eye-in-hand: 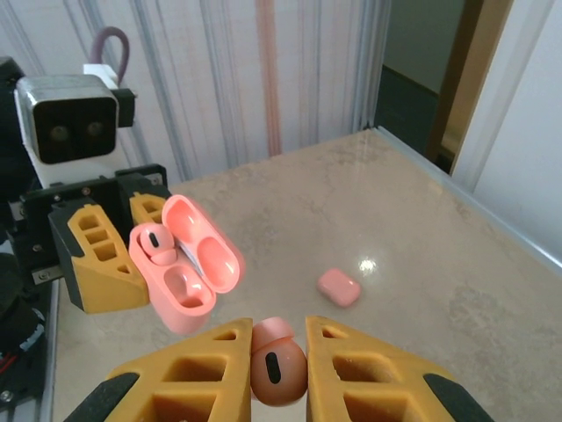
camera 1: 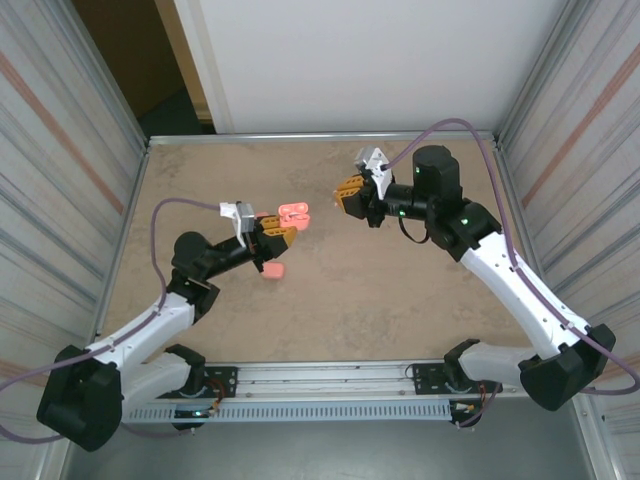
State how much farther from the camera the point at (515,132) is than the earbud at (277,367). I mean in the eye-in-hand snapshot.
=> Roughly 54.0 centimeters.
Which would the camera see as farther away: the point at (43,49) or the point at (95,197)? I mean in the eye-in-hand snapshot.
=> The point at (43,49).
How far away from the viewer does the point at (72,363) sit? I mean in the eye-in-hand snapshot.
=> Roughly 45.4 centimeters.
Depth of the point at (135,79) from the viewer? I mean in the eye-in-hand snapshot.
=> Roughly 64.3 centimeters.
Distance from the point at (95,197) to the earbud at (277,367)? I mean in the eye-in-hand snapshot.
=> Roughly 18.2 centimeters.
